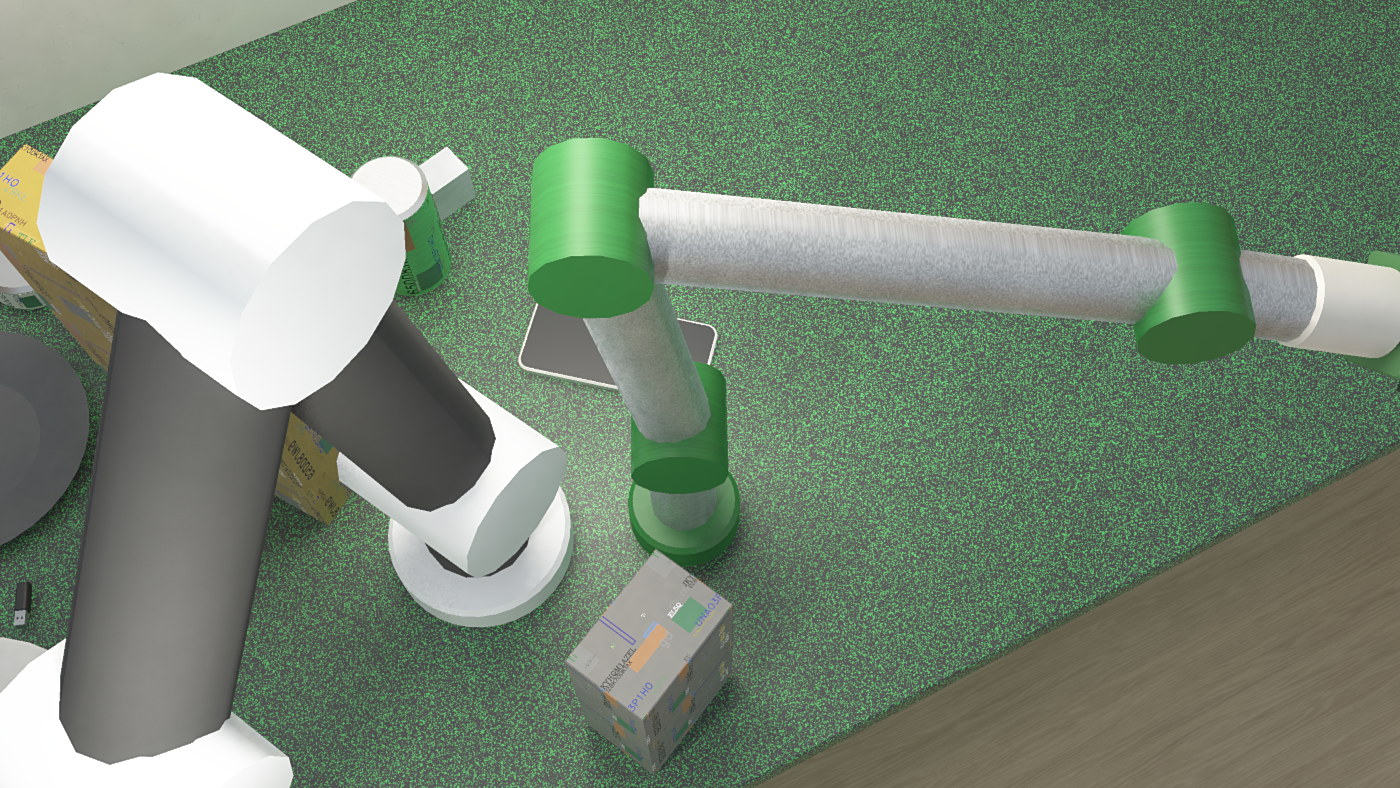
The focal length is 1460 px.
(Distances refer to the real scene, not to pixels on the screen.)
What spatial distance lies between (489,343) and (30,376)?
1.260 ft

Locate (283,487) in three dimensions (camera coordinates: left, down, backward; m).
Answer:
(0.325, 0.073, -1.135)

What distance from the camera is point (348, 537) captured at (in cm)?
116.5

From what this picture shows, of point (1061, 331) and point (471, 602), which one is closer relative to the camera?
point (471, 602)

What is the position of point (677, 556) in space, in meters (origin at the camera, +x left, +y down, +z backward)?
(0.017, 0.126, -1.127)

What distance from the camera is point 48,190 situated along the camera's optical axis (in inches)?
24.76

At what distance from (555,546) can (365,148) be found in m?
0.445

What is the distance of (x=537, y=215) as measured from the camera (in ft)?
2.515

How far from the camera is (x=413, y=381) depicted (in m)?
0.806

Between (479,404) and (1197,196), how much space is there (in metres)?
0.687

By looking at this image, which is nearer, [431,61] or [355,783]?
[355,783]

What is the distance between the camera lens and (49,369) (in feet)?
4.007

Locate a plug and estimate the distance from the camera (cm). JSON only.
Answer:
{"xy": [22, 603], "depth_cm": 113.4}

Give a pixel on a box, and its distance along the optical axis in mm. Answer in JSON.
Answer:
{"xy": [653, 661], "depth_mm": 940}

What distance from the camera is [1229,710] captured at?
181.0cm

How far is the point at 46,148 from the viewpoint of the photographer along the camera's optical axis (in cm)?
133.6

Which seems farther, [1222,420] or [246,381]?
[1222,420]

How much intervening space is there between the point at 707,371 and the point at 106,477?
442 millimetres

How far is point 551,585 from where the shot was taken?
1.125 m
